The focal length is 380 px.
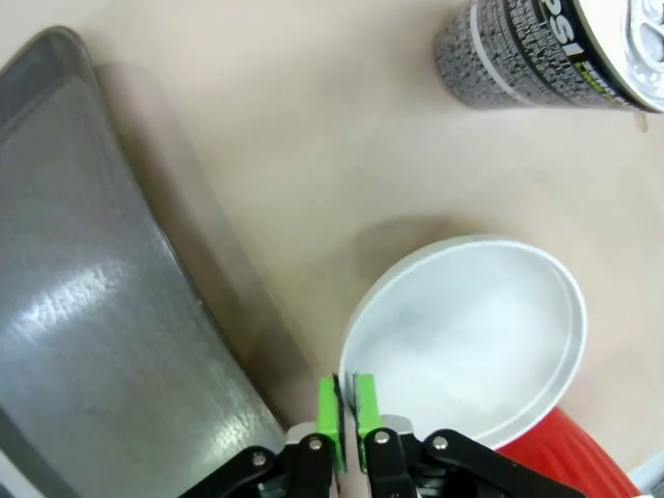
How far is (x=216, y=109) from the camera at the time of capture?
152 millimetres

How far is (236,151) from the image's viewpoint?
15.9 centimetres

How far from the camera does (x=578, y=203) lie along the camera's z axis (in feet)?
0.604

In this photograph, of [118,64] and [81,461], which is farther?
[81,461]

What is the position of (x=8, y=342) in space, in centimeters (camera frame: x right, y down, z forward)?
(-20.1, 5.5, 17.4)

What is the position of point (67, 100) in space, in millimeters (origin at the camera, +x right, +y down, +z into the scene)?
(-122, -75, 139)

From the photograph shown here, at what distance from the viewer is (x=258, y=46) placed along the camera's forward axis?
0.144 metres

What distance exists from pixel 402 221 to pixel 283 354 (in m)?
0.092

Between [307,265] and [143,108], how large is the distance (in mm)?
107

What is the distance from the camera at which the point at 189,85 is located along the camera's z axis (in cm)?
14.7

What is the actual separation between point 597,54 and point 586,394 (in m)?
0.285

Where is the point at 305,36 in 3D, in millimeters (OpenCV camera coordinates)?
(-8, -96, 145)

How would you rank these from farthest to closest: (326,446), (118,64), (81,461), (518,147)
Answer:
(81,461), (518,147), (118,64), (326,446)

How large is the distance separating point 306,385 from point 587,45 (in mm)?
199

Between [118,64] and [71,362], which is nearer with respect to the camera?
[118,64]

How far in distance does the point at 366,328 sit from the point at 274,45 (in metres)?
0.131

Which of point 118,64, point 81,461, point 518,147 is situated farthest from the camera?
point 81,461

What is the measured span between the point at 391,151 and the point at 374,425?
11.7cm

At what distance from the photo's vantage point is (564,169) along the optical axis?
0.579ft

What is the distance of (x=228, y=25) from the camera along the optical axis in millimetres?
140

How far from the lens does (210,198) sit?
0.165 m

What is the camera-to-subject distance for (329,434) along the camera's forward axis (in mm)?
109

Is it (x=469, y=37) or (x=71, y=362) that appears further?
(x=71, y=362)
